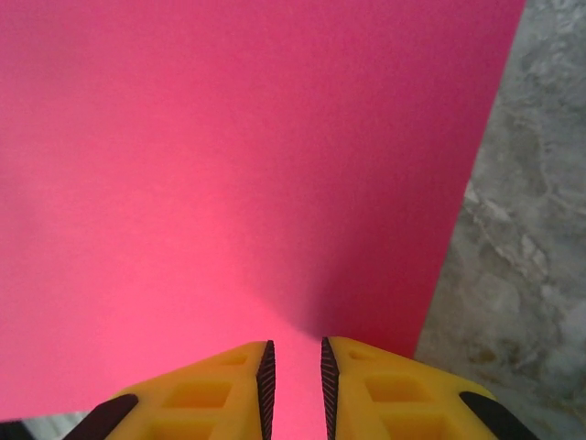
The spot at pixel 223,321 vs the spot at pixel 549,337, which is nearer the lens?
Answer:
the spot at pixel 549,337
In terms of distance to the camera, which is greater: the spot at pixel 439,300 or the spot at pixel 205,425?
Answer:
the spot at pixel 439,300
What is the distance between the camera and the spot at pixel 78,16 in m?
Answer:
approximately 0.094 metres
